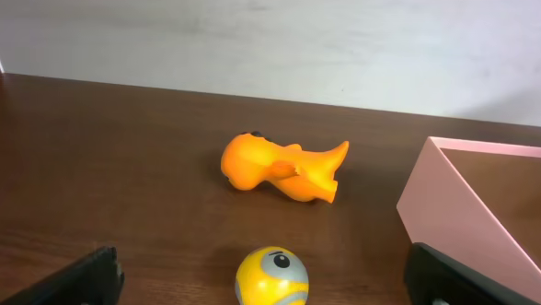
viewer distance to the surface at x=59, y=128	448 millimeters
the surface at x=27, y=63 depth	599 millimeters
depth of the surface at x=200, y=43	568 millimeters
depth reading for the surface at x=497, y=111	623 millimeters
